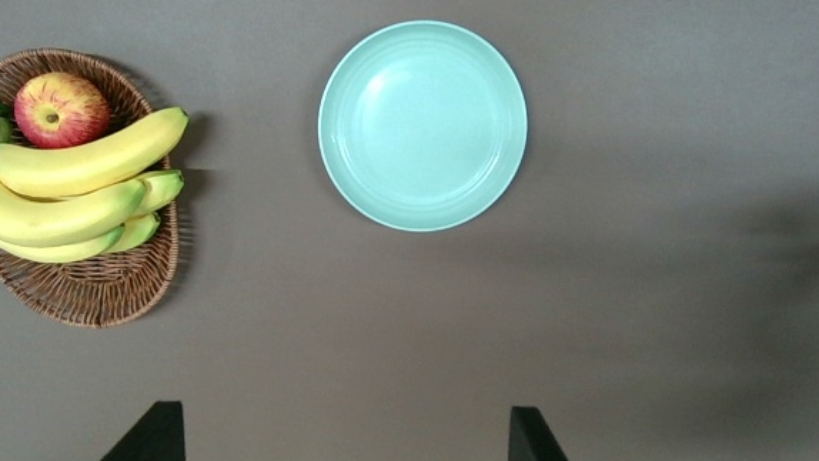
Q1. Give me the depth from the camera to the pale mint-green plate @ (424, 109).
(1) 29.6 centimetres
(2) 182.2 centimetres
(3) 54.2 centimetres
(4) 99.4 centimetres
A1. 3

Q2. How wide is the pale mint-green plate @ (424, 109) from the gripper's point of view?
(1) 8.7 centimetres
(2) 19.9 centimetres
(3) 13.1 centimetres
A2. 2

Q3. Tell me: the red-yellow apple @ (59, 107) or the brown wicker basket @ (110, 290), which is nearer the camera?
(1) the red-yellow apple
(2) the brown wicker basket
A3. 1

